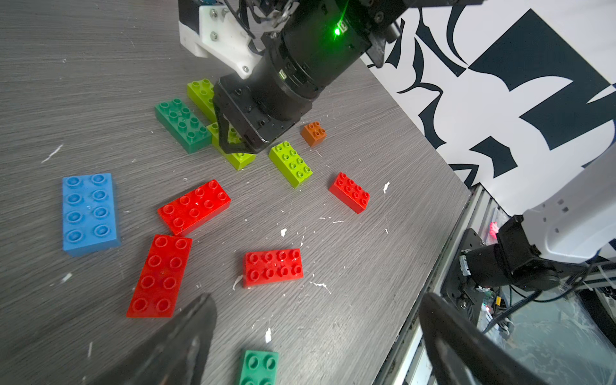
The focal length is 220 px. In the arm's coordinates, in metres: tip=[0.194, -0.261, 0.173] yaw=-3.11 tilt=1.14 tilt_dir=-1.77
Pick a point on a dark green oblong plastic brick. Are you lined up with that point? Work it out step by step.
Dark green oblong plastic brick: pixel (260, 365)
Going straight down, the gripper lands at: (240, 330)
Gap right in the image ≈ 0.018 m
Gap up in the image ≈ -0.026 m
Image right, in the arm's axes = (cos(yaw), sin(yaw)) = (cos(-3.11), sin(-3.11)) = (-1.000, -0.032)
Image up, in the arm's axes = (-sin(yaw), cos(yaw)) = (0.032, -1.000)
Move = gap right × image right + gap up × image up = 0.018 × (-1.000, -0.032) + (-0.026) × (0.032, -1.000) = (-0.019, 0.025) m
Target = tip + move = (0.194, -0.261) + (-0.019, 0.025) = (0.175, -0.236) m
Length of the move = √((-0.019)² + 0.025²) = 0.031 m
Lined up (within 0.02 m)? 0.031 ≥ 0.02, so no
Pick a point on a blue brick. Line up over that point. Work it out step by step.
Blue brick: pixel (88, 203)
Going straight down, the gripper lands at: (240, 330)
Gap right in the image ≈ -0.150 m
Gap up in the image ≈ 0.082 m
Image right, in the arm's axes = (cos(yaw), sin(yaw)) = (cos(-3.11), sin(-3.11)) = (-1.000, -0.032)
Image up, in the arm's axes = (-sin(yaw), cos(yaw)) = (0.032, -1.000)
Move = gap right × image right + gap up × image up = -0.150 × (-1.000, -0.032) + 0.082 × (0.032, -1.000) = (0.153, -0.077) m
Target = tip + move = (0.194, -0.261) + (0.153, -0.077) = (0.347, -0.338) m
Length of the move = √(0.153² + (-0.077)²) = 0.171 m
Lined up to begin with (within 0.02 m)? 0.171 ≥ 0.02, so no
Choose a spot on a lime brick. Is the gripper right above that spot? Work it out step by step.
Lime brick: pixel (285, 158)
Going straight down, the gripper lands at: (240, 330)
Gap right in the image ≈ 0.020 m
Gap up in the image ≈ 0.195 m
Image right, in the arm's axes = (cos(yaw), sin(yaw)) = (cos(-3.11), sin(-3.11)) = (-1.000, -0.032)
Image up, in the arm's axes = (-sin(yaw), cos(yaw)) = (0.032, -1.000)
Move = gap right × image right + gap up × image up = 0.020 × (-1.000, -0.032) + 0.195 × (0.032, -1.000) = (-0.014, -0.196) m
Target = tip + move = (0.194, -0.261) + (-0.014, -0.196) = (0.180, -0.457) m
Length of the move = √((-0.014)² + (-0.196)²) = 0.196 m
Lined up (within 0.02 m)? 0.196 ≥ 0.02, so no
